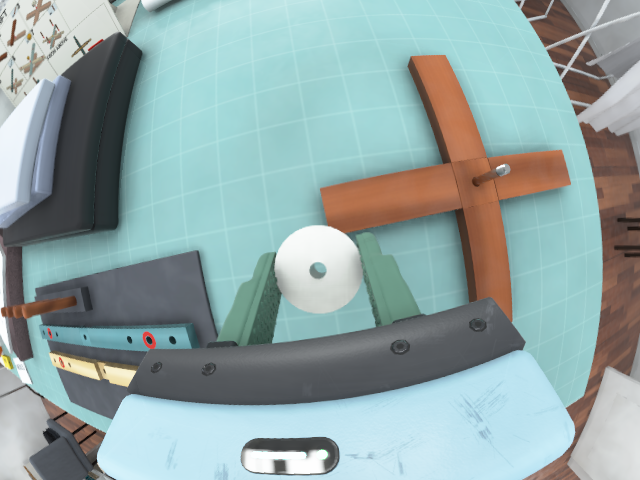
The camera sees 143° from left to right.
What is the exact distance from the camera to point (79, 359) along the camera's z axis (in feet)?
0.885

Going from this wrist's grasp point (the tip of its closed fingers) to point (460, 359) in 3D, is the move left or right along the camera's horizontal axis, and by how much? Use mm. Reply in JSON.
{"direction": "right", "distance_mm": 32}

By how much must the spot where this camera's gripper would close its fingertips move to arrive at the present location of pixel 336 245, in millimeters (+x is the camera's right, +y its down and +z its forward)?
(9, -8, -17)

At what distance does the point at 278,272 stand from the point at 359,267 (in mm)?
44

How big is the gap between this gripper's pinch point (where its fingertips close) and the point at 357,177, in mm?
120

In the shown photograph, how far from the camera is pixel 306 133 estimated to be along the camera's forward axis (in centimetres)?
24.6

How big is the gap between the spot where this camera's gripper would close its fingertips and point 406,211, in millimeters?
108

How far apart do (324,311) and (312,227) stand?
46 millimetres

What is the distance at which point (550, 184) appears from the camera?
20.1cm

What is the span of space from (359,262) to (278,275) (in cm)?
4.4

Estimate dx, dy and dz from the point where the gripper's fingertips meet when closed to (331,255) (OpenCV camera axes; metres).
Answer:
(0.007, -0.002, -0.017)

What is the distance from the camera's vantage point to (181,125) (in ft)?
0.856

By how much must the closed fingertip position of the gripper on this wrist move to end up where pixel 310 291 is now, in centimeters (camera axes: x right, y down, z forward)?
(-0.4, 1.7, -1.5)

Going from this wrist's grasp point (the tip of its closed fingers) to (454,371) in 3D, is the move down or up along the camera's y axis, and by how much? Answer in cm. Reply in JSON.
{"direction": "down", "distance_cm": 1.8}

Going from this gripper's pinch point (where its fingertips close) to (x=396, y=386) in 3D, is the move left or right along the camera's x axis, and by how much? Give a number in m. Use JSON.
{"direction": "right", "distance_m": 0.017}

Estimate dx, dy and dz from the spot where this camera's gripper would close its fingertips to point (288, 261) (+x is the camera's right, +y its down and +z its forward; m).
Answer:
(-0.016, 0.001, -0.014)

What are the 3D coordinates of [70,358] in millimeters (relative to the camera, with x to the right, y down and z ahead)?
(-449, 213, 269)

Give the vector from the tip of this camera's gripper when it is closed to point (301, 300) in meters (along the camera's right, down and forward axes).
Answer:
(-0.009, 0.023, -0.015)

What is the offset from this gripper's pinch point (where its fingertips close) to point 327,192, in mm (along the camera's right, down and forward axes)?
(7, -53, 73)

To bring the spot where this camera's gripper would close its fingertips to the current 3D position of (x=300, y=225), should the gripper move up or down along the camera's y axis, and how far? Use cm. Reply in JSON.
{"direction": "up", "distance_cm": 2.4}
